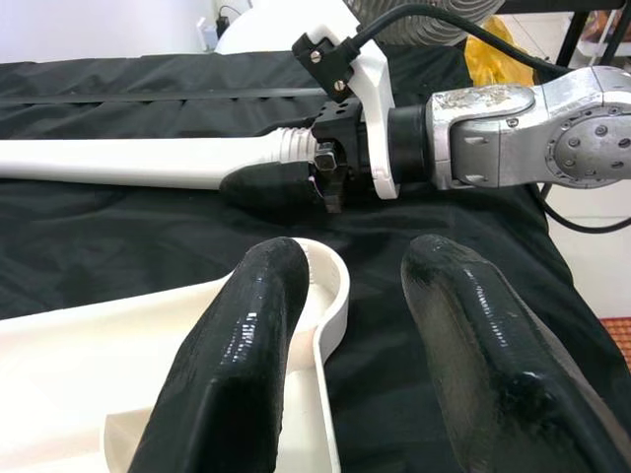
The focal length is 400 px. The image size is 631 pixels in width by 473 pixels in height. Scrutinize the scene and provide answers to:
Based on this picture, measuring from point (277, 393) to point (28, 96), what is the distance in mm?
556

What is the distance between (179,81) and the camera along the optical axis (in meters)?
0.451

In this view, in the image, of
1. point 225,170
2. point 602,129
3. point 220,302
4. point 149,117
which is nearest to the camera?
point 220,302

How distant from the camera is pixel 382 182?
0.244 metres

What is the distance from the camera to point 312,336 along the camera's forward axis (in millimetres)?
181

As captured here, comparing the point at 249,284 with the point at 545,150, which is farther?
the point at 545,150

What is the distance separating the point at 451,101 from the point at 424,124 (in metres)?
0.020

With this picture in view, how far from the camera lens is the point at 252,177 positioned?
0.267m

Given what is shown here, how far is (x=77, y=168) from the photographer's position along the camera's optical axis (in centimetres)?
30.6

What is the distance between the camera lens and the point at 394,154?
9.59 inches

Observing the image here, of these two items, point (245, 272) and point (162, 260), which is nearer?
point (245, 272)

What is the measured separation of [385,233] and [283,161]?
0.275 feet

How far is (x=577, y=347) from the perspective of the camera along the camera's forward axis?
0.214 m

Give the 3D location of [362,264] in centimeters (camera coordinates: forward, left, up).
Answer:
(25.4, -2.9, -1.9)

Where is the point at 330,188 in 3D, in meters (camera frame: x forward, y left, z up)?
(0.255, -0.009, 0.029)

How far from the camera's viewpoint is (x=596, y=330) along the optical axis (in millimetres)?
220

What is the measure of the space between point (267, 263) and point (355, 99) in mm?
200

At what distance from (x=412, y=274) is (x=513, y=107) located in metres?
0.171

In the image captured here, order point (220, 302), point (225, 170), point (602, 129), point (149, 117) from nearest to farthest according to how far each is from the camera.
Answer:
point (220, 302)
point (602, 129)
point (225, 170)
point (149, 117)

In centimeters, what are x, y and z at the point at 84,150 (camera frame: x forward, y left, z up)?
(30.8, 18.0, 6.6)

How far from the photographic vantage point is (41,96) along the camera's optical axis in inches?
18.25

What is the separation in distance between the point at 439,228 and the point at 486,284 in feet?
0.680

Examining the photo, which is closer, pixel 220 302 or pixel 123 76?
pixel 220 302
